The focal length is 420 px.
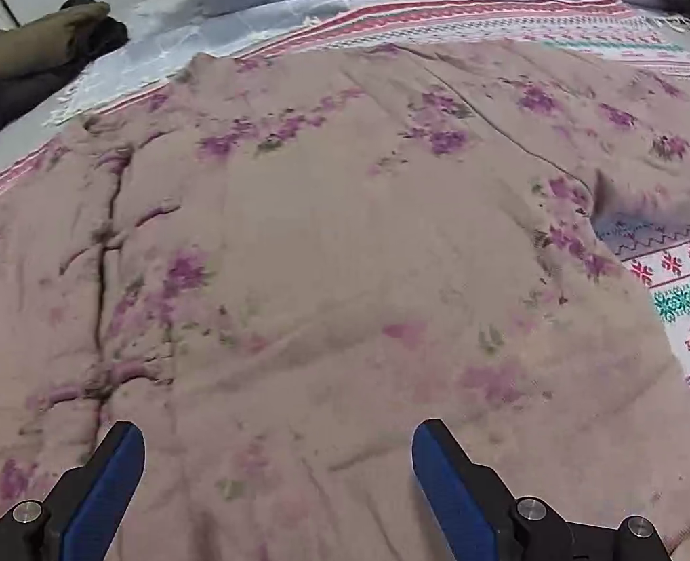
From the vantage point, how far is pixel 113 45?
68.5 cm

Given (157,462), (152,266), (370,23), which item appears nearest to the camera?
(157,462)

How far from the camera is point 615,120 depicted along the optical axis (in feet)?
0.747

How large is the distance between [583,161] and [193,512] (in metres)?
0.265

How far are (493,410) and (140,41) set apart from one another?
822mm

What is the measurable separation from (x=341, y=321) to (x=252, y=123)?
184mm

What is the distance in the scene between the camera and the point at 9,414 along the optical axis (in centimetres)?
18.5

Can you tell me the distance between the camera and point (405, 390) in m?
0.159

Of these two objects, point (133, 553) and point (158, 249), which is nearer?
point (133, 553)

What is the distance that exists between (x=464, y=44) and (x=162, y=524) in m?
0.394

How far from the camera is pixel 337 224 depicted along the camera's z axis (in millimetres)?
212

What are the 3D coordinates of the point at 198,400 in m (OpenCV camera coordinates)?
(-0.066, 0.055, 0.178)

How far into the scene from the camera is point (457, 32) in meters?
0.428

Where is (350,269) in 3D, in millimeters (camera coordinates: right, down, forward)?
(2, -5, 196)

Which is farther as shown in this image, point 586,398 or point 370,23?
point 370,23

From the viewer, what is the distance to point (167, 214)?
24.1cm

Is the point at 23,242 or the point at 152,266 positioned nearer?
the point at 152,266

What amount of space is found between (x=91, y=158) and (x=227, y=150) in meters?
0.152

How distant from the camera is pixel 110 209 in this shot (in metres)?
0.265

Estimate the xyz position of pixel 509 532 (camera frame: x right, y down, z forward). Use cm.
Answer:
(3.4, 4.8, 6.7)

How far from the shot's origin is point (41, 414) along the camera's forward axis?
0.185 meters

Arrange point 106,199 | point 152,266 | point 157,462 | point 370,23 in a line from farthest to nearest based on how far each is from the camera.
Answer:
point 370,23 > point 106,199 > point 152,266 > point 157,462

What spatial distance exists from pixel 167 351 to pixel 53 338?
96 mm
